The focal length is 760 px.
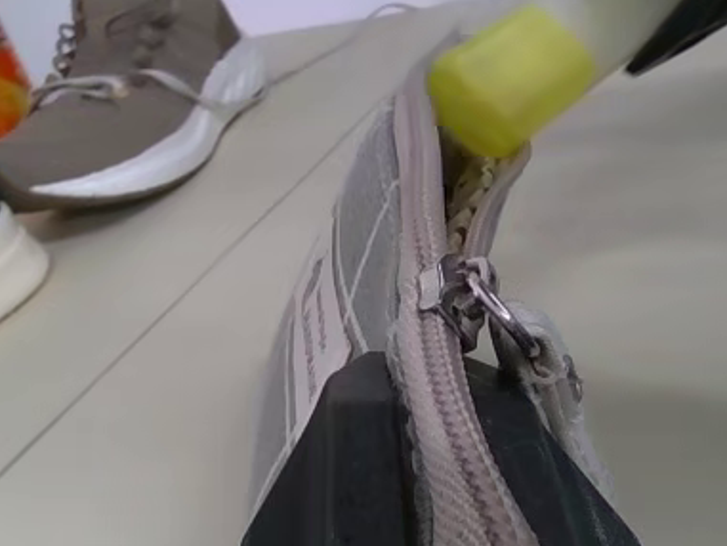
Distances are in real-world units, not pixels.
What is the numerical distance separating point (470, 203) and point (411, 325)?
44 millimetres

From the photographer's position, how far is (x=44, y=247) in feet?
1.40

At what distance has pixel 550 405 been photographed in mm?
77

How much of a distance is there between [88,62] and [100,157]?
0.09m

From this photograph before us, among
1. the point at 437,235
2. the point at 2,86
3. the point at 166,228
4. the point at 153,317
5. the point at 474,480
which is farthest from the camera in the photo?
the point at 2,86

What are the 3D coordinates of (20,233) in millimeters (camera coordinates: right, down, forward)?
(-174, -20, 378)

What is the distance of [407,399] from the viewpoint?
72mm

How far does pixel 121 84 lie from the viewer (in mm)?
434

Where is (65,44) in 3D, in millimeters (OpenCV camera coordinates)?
(-189, -145, 479)

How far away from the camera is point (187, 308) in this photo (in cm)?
31.8

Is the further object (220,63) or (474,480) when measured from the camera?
(220,63)

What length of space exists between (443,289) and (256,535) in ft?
0.10

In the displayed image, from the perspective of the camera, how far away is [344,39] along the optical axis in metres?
0.64

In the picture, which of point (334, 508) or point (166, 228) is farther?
point (166, 228)

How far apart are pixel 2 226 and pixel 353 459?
0.35m

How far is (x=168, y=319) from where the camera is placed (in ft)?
1.03

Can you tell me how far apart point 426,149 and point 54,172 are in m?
0.33

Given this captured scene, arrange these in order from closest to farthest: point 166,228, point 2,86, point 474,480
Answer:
point 474,480
point 166,228
point 2,86

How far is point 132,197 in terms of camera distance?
41.7 centimetres

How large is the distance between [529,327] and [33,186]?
0.37 metres

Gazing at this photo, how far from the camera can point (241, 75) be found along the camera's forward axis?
0.53 meters

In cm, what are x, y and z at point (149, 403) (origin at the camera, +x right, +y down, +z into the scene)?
(-7.6, 4.7, 26.6)
